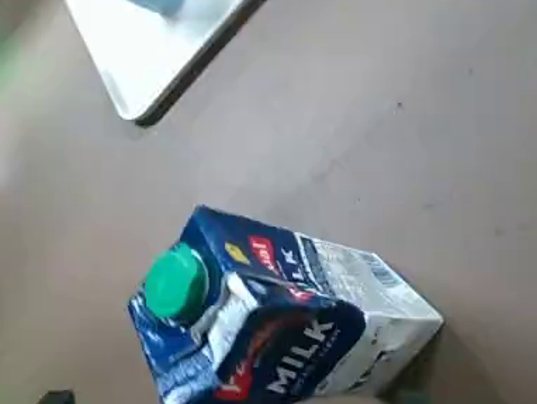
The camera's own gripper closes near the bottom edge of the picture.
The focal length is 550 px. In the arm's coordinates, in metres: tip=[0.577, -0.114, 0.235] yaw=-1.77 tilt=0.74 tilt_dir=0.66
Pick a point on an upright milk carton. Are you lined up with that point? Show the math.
Upright milk carton: at (276, 324)
Where the gripper would land, going straight down: (474, 394)
Offset right in the picture ≈ -0.030 m
Offset up in the picture ≈ 0.030 m
Picture right, in the arm's axes = (cos(yaw), sin(yaw)) = (cos(-1.77), sin(-1.77)) = (-0.198, -0.980)
Picture up, in the arm's axes = (-sin(yaw), cos(yaw)) = (0.980, -0.198)
Move = offset right × picture right + offset up × picture up = -0.030 × (-0.198, -0.980) + 0.030 × (0.980, -0.198) = (0.035, 0.023) m
Target = tip + move = (0.577, -0.114) + (0.035, 0.023) = (0.612, -0.091) m
Distance to move = √(0.035² + 0.023²) = 0.042 m
Lined up (within 0.02 m)? 0.042 ≥ 0.02, so no
